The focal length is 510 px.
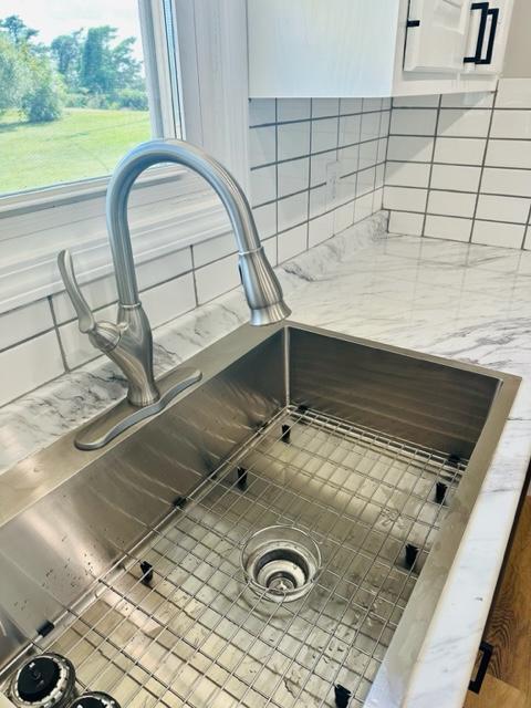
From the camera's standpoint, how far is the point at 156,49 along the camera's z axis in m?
0.86

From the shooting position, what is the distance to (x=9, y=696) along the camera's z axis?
0.53m

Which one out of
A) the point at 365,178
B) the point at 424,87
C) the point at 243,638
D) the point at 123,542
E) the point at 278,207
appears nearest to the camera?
the point at 243,638

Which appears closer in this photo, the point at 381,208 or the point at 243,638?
the point at 243,638

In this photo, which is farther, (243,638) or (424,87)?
(424,87)

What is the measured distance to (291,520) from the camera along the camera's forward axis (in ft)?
2.71

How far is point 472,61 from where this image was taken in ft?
3.73

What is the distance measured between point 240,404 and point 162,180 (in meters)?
0.43

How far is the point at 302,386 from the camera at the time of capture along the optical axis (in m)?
1.10

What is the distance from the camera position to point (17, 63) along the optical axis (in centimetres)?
68

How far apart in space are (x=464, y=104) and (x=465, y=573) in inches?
58.1

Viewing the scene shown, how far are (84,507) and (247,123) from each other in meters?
0.76

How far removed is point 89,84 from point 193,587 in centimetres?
76

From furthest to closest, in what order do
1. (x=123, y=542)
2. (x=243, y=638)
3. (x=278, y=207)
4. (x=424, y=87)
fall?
1. (x=278, y=207)
2. (x=424, y=87)
3. (x=123, y=542)
4. (x=243, y=638)

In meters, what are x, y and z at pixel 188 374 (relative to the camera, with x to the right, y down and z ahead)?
(-0.13, 0.03, 0.87)

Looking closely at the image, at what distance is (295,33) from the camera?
0.88 meters

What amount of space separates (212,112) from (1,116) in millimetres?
388

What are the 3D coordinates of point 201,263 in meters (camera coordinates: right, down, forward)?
(-0.13, -0.18, 1.01)

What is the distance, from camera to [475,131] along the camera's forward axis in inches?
61.9

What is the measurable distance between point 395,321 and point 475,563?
634 mm

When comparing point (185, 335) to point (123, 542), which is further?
point (185, 335)

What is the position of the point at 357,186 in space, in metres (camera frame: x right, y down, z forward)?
(0.29, -0.52, 1.58)

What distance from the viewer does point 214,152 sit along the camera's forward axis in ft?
3.15
